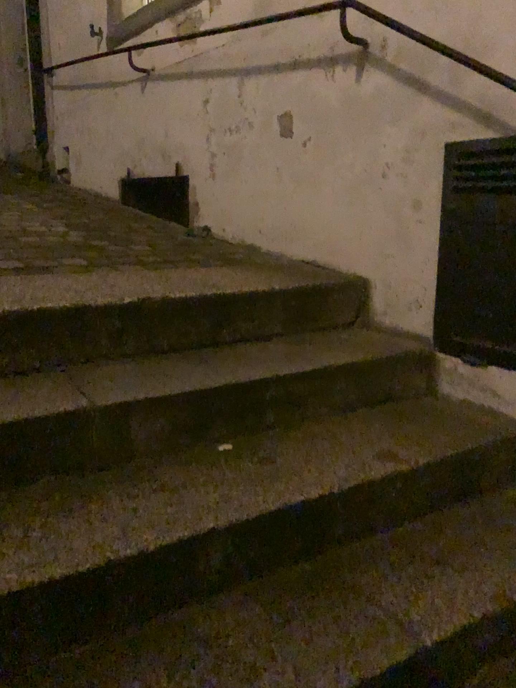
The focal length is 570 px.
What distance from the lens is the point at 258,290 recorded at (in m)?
1.76

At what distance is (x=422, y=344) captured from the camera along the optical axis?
180 cm

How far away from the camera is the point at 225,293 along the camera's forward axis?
5.57 ft

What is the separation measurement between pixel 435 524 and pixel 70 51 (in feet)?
12.9

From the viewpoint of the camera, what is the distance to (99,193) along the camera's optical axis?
3748 millimetres

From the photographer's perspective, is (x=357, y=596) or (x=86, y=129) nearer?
(x=357, y=596)

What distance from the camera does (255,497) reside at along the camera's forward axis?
47.5 inches

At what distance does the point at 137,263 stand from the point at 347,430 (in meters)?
0.94

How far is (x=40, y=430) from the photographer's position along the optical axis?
119 cm

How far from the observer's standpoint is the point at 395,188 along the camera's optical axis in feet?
5.92

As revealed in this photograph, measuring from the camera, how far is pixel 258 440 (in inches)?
57.6

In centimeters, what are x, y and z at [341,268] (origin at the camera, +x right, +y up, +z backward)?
(30, 24, -204)

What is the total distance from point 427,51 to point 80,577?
5.31 feet

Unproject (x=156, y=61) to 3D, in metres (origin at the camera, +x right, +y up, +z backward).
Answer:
(-0.52, 1.42, -2.96)

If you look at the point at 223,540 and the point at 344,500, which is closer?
the point at 223,540

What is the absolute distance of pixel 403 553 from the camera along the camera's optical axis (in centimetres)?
129

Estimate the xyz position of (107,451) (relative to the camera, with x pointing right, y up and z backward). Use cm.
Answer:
(-34, -26, -129)

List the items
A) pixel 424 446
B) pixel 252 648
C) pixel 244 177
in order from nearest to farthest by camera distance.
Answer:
1. pixel 252 648
2. pixel 424 446
3. pixel 244 177

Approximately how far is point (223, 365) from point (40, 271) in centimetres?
69

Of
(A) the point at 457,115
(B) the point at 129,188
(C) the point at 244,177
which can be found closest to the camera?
(A) the point at 457,115

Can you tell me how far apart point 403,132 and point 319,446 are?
1.00 m

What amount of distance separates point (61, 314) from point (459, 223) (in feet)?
3.67

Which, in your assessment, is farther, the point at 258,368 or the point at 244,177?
the point at 244,177
